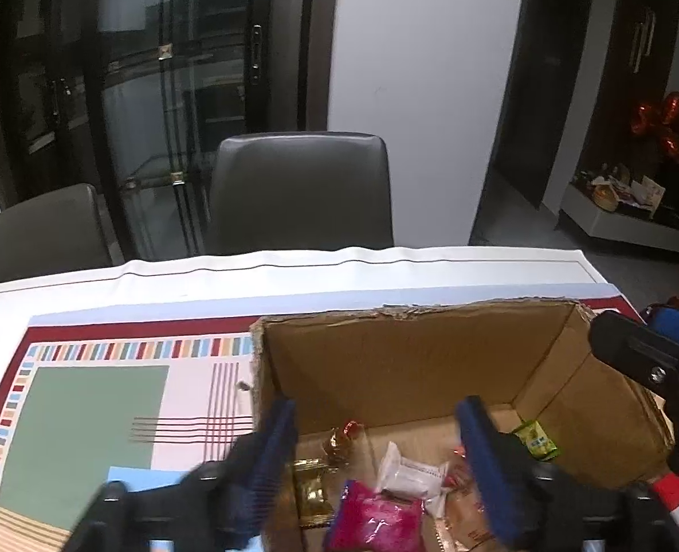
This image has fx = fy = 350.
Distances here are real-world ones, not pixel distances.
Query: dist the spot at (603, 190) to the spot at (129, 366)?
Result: 91.8 inches.
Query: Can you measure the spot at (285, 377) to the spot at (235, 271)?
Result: 11.5 inches.
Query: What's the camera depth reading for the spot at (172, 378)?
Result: 13.2 inches.
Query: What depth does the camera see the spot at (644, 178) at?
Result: 68.1 inches.
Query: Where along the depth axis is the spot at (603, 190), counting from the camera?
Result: 65.2 inches.
